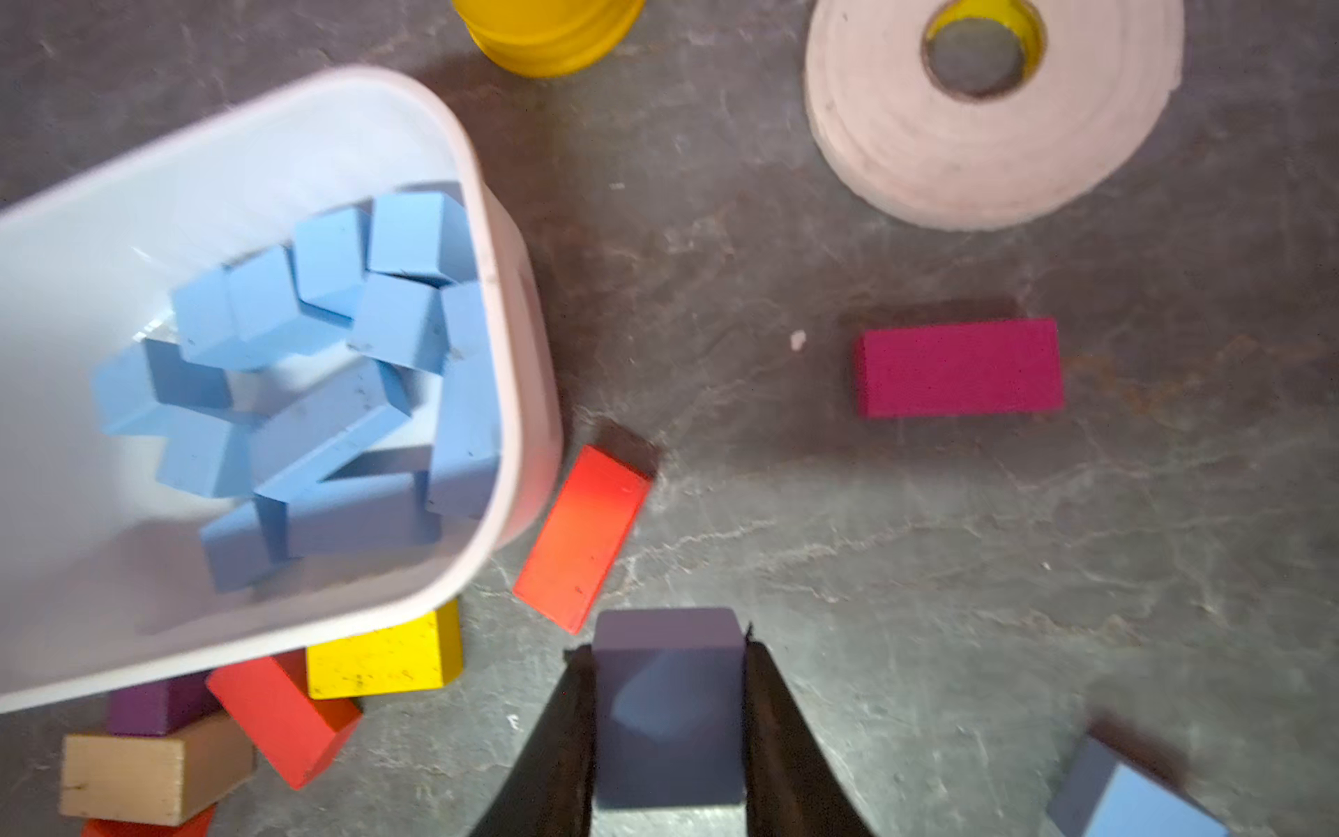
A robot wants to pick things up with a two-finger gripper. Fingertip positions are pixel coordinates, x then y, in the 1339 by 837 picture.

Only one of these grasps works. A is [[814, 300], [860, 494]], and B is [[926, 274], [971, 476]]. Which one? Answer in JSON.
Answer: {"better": "B", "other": "slips"}

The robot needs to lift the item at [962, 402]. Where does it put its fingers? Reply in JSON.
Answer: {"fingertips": [[938, 303], [948, 449]]}

